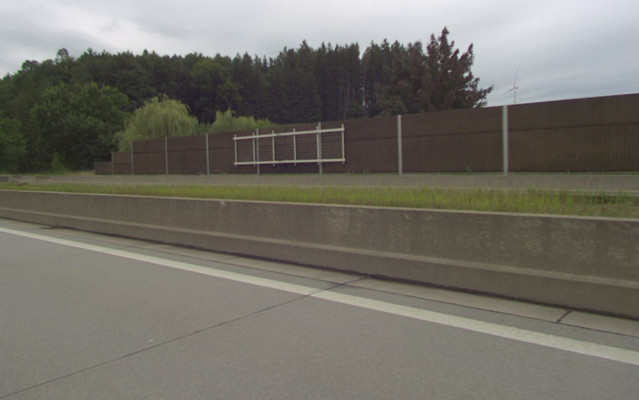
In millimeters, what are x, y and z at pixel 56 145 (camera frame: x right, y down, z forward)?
(-38796, -7794, 66693)

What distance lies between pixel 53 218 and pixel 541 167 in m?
21.6

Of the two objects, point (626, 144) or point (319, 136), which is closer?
point (626, 144)

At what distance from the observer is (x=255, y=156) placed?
117 feet

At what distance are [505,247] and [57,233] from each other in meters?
10.3

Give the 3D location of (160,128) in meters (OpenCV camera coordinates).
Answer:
(-20.49, -8.89, 59.04)

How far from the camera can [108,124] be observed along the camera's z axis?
209ft

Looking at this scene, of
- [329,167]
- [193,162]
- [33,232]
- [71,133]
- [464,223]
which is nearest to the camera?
[464,223]

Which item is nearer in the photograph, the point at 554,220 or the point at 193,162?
the point at 554,220

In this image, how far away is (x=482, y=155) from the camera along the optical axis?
84.1 feet

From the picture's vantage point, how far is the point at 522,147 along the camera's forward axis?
80.2 ft

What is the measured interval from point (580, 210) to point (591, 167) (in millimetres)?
19479

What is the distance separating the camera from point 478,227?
6.00 meters

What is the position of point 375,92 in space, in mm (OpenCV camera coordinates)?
(3865, -7343, 32984)

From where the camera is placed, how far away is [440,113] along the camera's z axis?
87.8 ft

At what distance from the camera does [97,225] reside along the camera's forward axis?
11.7m

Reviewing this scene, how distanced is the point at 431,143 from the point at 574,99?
7.26 m

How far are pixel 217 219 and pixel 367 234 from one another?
3.31 metres

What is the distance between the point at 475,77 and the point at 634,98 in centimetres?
1026

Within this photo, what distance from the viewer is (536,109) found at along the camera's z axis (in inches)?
937

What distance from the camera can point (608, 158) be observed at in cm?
2232

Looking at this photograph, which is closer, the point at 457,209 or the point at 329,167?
the point at 457,209

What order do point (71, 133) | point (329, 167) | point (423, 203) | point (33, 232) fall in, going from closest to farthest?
point (423, 203) → point (33, 232) → point (329, 167) → point (71, 133)
